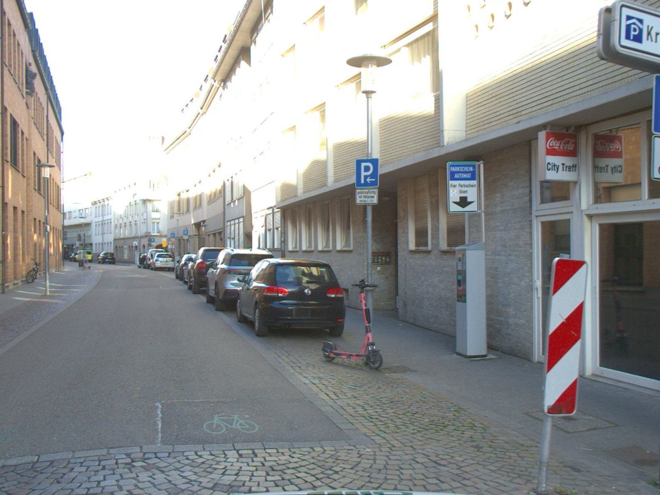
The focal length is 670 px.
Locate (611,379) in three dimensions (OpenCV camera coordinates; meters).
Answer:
(3.45, 1.53, 8.18)

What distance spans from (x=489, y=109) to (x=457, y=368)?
12.6 feet

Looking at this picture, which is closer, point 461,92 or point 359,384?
point 359,384

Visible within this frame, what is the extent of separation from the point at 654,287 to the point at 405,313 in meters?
10.0

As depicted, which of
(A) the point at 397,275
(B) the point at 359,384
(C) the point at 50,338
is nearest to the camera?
(B) the point at 359,384

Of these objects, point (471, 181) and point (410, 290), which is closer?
point (471, 181)

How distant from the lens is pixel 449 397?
7.78 m

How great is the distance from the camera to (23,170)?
104 ft

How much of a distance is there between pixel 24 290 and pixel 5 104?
7536 mm

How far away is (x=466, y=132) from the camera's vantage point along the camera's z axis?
10.8 m

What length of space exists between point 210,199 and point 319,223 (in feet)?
102

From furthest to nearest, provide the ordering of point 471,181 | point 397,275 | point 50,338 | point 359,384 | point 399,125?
point 397,275 → point 399,125 → point 50,338 → point 471,181 → point 359,384

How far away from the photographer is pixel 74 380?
824cm

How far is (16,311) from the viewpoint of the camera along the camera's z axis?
62.1 feet

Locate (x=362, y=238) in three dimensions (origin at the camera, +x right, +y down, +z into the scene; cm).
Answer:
(89, -24, 1810)

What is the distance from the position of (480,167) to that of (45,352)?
24.7ft

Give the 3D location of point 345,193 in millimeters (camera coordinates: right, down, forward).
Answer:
(436, -1432, 18376)

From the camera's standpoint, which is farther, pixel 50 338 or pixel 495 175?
pixel 50 338

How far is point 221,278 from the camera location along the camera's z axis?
57.9ft

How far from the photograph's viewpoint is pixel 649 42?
4.60 meters

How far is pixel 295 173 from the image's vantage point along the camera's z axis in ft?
78.0

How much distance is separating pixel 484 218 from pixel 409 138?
12.0ft

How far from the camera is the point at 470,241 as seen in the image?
457 inches
